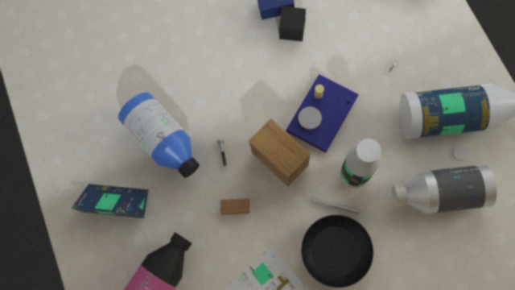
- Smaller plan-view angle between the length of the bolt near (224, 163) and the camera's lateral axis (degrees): 78
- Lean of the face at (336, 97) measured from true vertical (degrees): 90
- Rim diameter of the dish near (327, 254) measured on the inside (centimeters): 9.8
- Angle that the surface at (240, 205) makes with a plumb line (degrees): 90
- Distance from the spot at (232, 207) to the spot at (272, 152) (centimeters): 10.7
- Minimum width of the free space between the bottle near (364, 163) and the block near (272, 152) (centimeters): 4.8
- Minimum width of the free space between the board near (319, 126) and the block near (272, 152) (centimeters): 1.5
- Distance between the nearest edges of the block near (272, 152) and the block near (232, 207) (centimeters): 5.4
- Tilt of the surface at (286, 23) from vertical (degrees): 90
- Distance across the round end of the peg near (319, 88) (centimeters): 1.3
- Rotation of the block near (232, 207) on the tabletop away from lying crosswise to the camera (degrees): 2
